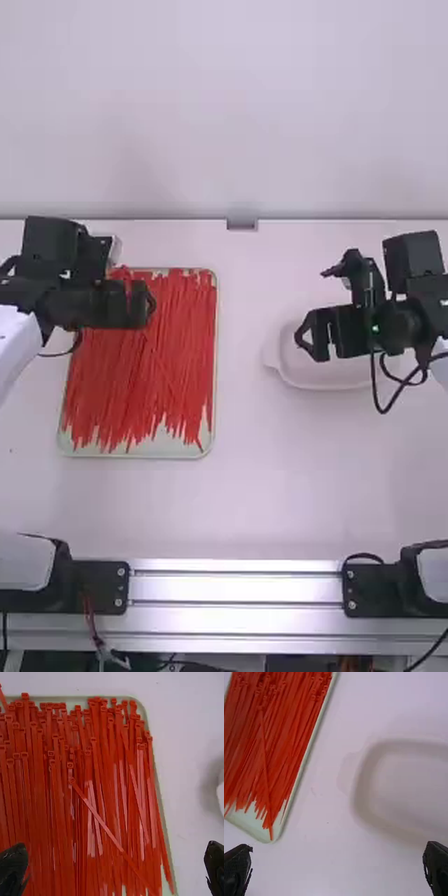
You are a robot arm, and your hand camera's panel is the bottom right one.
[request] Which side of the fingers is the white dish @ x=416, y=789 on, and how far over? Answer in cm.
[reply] right 11.4
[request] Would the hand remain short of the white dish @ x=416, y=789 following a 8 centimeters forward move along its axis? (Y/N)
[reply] Y.
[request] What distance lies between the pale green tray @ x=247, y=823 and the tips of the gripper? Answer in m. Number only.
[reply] 0.339
